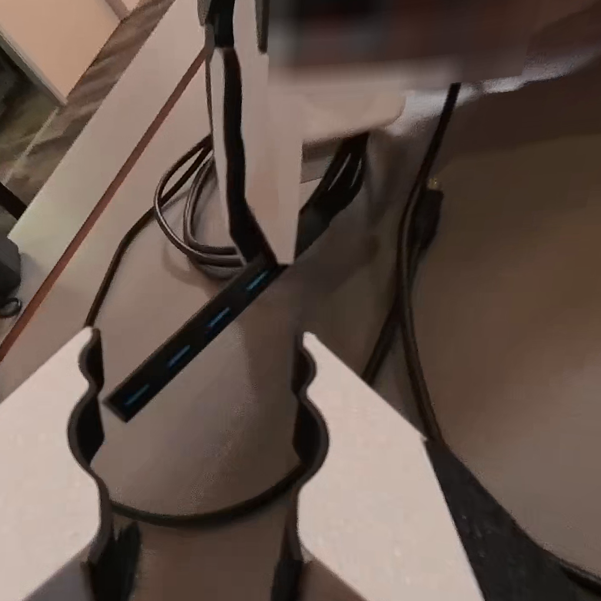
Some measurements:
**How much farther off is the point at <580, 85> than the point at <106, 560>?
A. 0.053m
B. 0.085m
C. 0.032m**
A.

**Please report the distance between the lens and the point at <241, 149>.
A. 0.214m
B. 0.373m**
A.

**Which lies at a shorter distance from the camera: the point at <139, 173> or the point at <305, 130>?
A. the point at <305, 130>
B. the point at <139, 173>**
A.

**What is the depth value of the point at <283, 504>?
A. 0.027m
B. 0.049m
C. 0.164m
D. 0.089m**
C.

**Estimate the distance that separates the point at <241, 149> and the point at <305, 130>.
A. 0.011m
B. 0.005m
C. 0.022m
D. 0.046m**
D.

